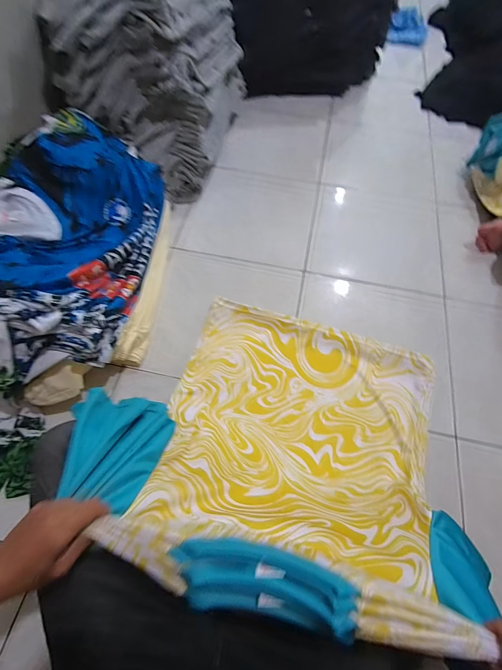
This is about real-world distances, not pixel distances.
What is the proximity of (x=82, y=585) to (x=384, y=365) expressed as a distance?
726mm

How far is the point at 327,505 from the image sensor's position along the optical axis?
0.56 metres

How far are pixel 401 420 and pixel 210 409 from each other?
43.2 centimetres

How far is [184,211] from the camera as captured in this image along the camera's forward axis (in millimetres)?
1014

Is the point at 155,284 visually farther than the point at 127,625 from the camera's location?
Yes

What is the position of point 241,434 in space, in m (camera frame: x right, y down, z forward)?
(-0.023, 0.223, 0.677)

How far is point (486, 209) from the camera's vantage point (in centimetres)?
103.1

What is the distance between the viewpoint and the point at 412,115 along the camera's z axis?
1.31 meters

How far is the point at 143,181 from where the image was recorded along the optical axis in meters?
0.75

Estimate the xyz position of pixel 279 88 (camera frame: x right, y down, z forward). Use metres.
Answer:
(0.102, -0.901, 1.211)

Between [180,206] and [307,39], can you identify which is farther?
[307,39]

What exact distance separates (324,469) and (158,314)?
0.55 metres

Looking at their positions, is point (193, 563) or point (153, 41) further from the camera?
point (153, 41)

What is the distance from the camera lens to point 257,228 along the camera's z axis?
3.271 feet

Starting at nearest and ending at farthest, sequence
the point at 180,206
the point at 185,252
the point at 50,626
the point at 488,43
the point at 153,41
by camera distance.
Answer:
the point at 50,626 < the point at 153,41 < the point at 185,252 < the point at 180,206 < the point at 488,43

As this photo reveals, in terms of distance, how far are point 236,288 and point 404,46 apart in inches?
58.01

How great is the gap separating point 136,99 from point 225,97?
13.30 inches

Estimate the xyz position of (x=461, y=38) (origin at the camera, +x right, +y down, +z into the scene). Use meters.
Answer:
(0.947, -1.332, 1.527)

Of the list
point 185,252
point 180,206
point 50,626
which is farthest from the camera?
point 180,206

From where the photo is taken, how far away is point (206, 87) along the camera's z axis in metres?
0.89

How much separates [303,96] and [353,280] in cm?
85.7

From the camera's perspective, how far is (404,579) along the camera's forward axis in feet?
1.32

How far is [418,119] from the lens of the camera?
1298mm
